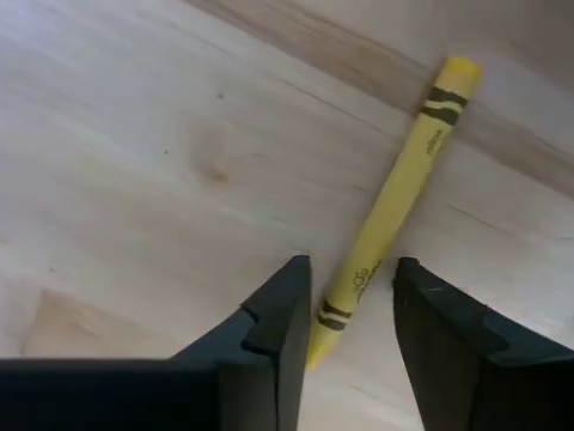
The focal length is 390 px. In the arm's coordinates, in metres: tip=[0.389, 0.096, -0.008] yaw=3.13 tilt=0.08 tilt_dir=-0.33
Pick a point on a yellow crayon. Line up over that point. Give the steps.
Yellow crayon: at (402, 192)
Going straight down, the gripper lands at: (358, 279)
Error right in the picture ≈ 0.010 m
Error up in the picture ≈ 0.027 m
Picture right, in the arm's axes = (cos(yaw), sin(yaw)) = (cos(3.13), sin(3.13)) = (-1.000, 0.012)
Picture up, in the arm's axes = (-sin(yaw), cos(yaw)) = (-0.012, -1.000)
Move = error right * picture right + error up * picture up = 0.010 * (-1.000, 0.012) + 0.027 * (-0.012, -1.000) = (-0.010, -0.027) m
Goal = tip + move = (0.389, 0.096) + (-0.010, -0.027) = (0.379, 0.069) m
Length of the move = sqrt((-0.010)^2 + (-0.027)^2) = 0.029 m
Lined up to begin with (within 0.02 m)? 0.029 >= 0.02, so no
